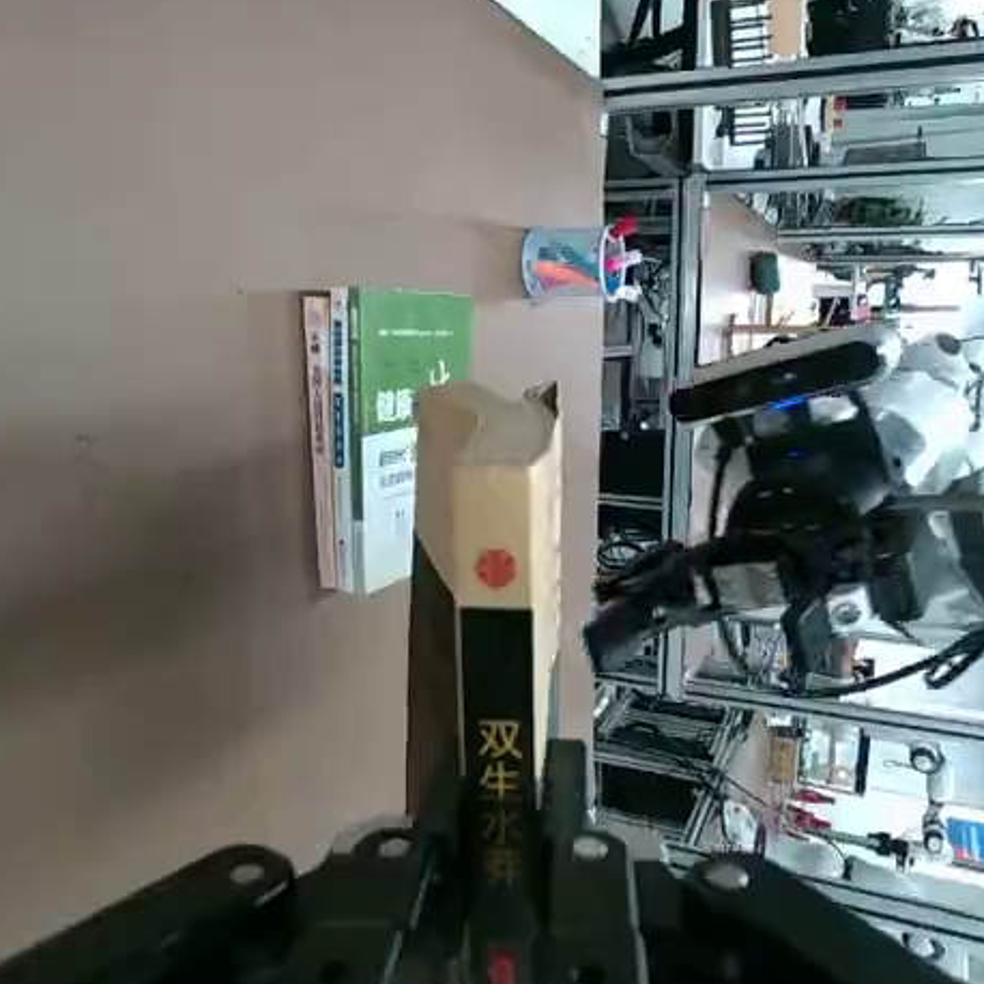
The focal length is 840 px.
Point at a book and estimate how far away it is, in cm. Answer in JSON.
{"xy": [486, 533], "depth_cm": 12.0}
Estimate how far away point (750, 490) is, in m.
0.444
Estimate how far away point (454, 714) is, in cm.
13.7
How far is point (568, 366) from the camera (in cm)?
114.1
